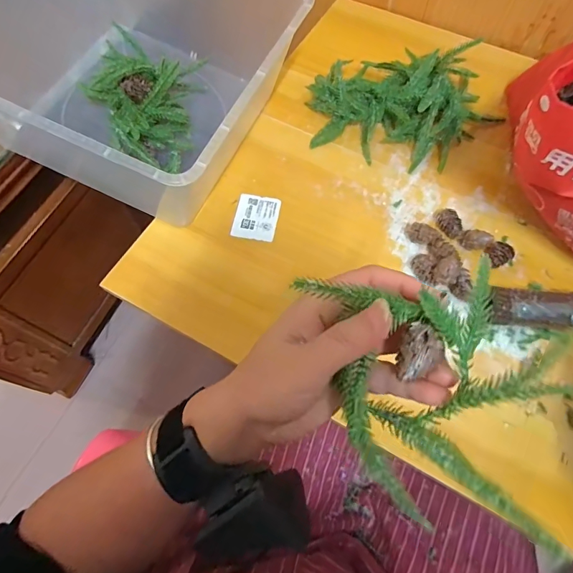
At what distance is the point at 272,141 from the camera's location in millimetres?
505

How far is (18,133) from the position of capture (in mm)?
461

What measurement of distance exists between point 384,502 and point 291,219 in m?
0.312

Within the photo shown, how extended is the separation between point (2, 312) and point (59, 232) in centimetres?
14.0

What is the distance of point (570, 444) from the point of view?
37.9 centimetres

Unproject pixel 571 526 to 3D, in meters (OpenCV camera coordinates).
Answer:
(0.242, 0.200, 0.364)

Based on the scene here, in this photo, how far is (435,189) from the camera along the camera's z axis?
18.88 inches

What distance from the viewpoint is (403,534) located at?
1.345 ft

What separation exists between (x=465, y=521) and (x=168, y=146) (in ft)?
1.667

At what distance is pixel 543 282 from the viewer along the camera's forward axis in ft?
1.432

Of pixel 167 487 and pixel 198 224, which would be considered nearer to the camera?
pixel 167 487

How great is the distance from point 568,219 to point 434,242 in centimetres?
12.3

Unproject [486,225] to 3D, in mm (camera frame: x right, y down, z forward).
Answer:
(232, -74, 462)

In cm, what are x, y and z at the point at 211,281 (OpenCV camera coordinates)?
(-8.2, -0.9, 44.4)

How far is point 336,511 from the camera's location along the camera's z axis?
1.401ft

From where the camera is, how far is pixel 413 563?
395 millimetres

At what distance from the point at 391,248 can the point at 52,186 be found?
1.655 feet

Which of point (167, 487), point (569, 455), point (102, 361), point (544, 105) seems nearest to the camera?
point (167, 487)

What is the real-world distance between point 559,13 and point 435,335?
24.13 inches

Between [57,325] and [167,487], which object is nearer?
[167,487]

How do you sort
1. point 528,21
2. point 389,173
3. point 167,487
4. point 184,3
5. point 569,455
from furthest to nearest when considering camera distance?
point 184,3 > point 528,21 > point 389,173 > point 569,455 > point 167,487

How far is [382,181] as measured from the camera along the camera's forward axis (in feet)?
1.589
